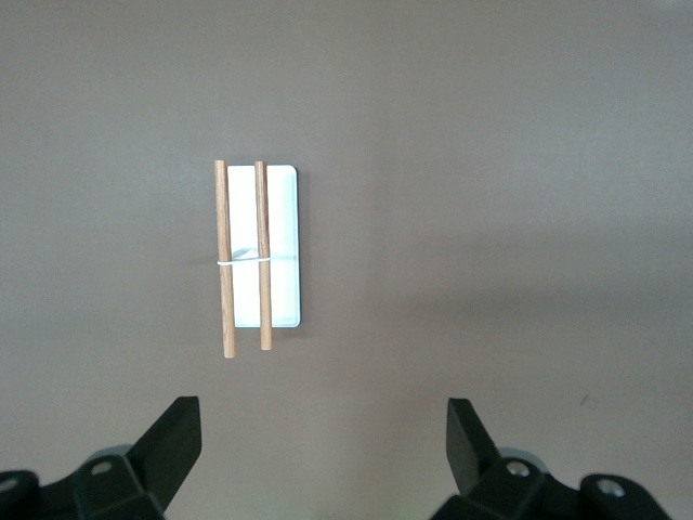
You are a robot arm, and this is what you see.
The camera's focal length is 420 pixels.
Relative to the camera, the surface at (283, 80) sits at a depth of 59.5 centimeters.
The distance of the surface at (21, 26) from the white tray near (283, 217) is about 45.2 centimeters.
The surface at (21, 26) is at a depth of 58.8 centimeters.
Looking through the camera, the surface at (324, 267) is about 63.2 centimeters away.
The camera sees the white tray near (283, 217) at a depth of 61.1 centimeters.
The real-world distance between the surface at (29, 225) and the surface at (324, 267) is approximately 45.0 centimeters.
